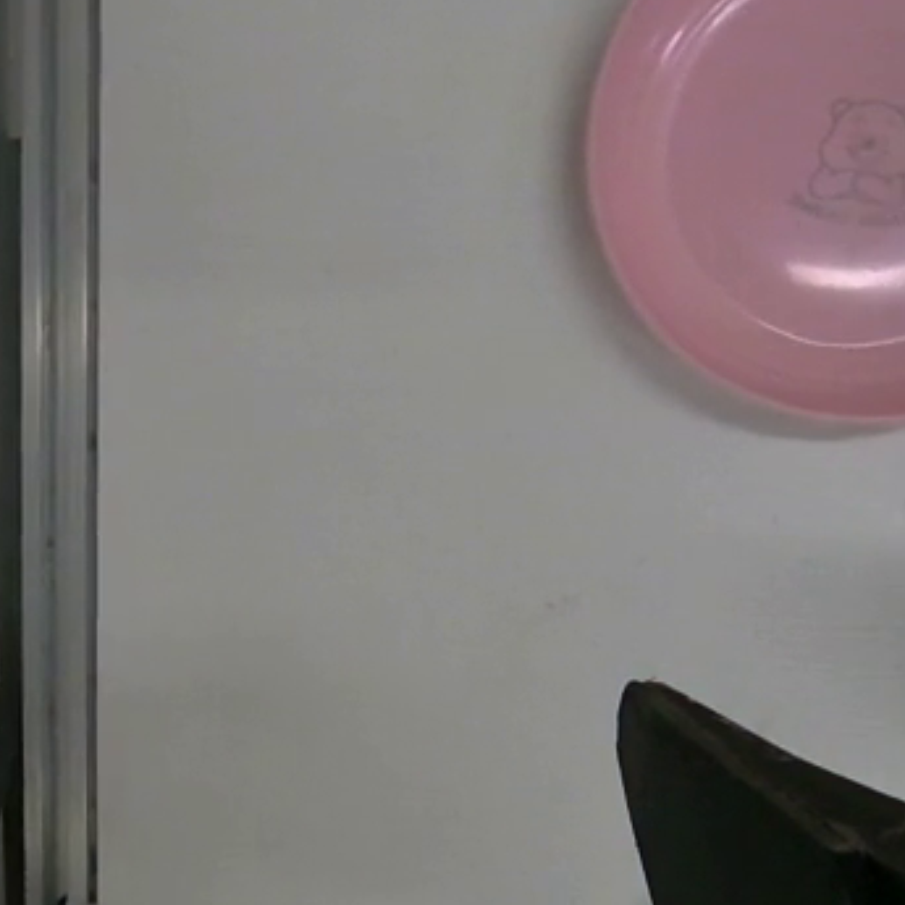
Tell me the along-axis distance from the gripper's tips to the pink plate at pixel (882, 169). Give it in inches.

~10.5 inches

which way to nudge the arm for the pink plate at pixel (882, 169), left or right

Right

